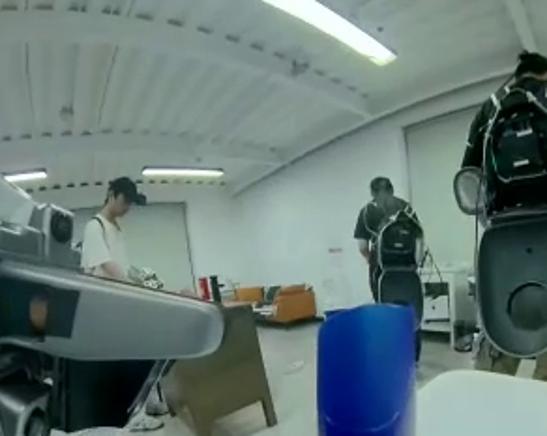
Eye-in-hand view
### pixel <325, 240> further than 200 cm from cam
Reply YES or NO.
YES.

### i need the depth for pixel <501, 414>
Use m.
Maybe 0.370 m.

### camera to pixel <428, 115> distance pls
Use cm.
Around 328.5 cm.

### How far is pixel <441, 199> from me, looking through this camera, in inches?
121.9 in, roughly.

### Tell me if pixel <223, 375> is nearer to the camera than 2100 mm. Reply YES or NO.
YES.

